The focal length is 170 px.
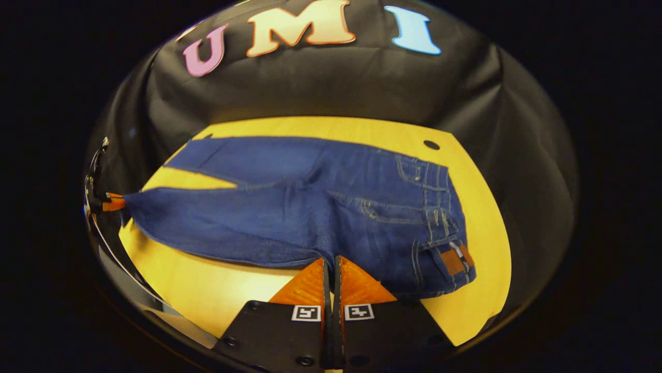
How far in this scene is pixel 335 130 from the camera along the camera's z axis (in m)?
0.508

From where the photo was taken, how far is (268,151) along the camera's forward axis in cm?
39.1

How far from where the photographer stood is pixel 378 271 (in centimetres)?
19.4

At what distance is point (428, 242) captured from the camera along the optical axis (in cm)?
22.4

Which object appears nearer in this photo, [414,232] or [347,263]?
[347,263]

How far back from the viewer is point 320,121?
563 mm

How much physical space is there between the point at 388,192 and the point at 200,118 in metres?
0.904

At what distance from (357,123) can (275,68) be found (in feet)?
1.287

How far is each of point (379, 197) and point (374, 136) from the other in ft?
0.950

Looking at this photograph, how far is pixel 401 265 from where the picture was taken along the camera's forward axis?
0.654ft

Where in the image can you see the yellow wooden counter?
(207, 290)

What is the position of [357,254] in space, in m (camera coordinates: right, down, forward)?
(0.037, 0.098, 0.213)

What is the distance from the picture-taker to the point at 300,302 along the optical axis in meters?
0.083

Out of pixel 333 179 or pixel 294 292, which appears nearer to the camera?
pixel 294 292

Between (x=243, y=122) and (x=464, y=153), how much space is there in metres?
0.901

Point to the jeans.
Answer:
(310, 207)

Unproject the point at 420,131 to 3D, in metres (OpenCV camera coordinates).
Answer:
(0.350, -0.263, 0.545)

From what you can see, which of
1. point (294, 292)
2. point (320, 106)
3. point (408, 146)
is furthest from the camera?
point (320, 106)

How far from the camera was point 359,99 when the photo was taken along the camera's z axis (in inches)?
20.20
